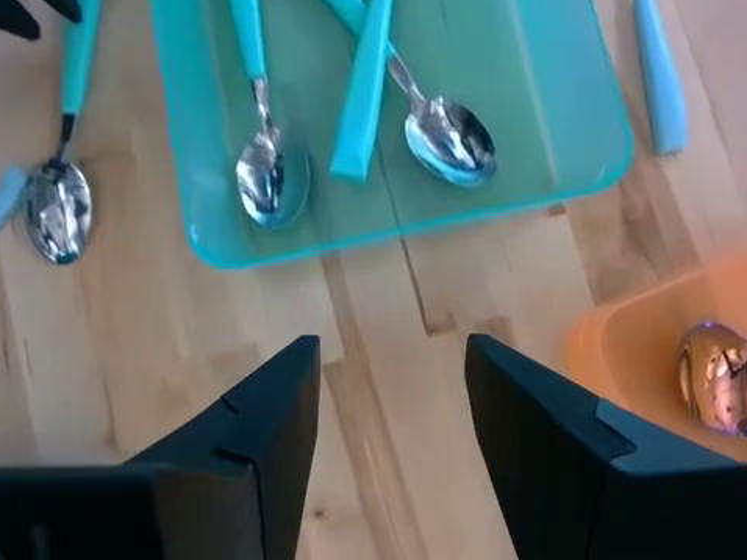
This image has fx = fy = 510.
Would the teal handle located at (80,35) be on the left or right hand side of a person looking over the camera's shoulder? left
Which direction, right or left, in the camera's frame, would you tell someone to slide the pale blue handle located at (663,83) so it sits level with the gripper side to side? left
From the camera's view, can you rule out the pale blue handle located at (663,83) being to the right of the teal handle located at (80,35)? no
